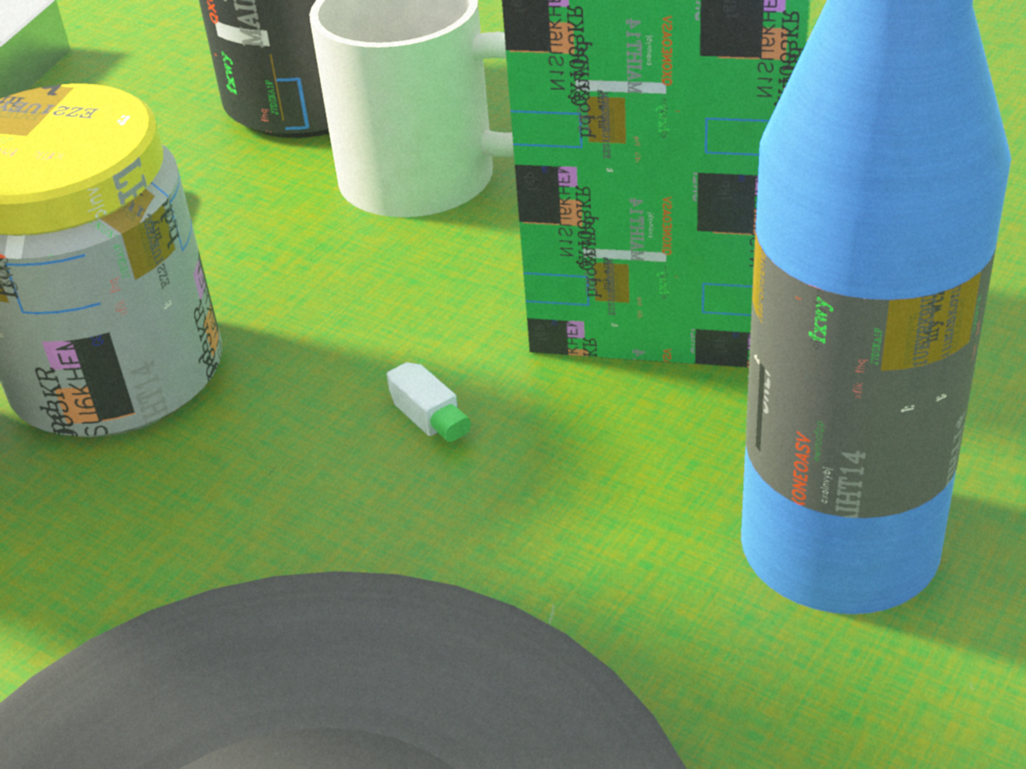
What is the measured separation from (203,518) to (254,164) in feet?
0.71

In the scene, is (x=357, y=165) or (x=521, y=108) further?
(x=357, y=165)

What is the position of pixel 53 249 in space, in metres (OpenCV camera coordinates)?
(-0.142, -0.042, 0.452)

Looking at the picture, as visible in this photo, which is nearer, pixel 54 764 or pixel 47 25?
pixel 54 764

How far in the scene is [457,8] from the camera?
0.59m

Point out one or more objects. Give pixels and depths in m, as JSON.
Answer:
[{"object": "plug", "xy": [427, 402], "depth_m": 0.491}, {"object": "jar", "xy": [97, 266], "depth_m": 0.459}]

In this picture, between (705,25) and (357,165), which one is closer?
(705,25)

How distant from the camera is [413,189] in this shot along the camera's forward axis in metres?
0.59

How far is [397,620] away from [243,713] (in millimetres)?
49

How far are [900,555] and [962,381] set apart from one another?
0.06 metres

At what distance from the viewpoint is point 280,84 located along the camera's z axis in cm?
63.0

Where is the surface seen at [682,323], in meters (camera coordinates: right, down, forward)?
(0.059, -0.021, 0.504)

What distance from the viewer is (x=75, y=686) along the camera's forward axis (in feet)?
1.33

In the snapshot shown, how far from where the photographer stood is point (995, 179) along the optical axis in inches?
13.47

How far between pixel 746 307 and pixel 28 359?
23.9 cm

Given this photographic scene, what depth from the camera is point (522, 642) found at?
405 mm

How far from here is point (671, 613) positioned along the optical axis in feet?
1.41

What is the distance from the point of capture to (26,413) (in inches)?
19.82
